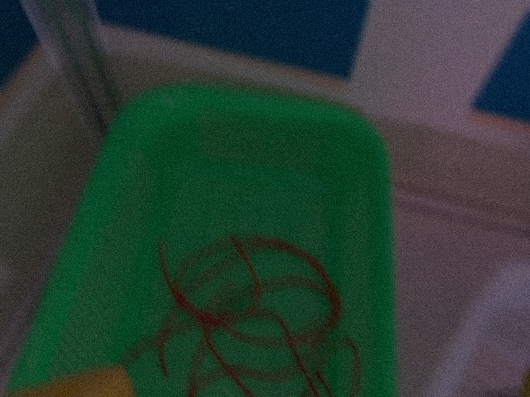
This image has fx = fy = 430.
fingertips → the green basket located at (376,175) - 335 mm
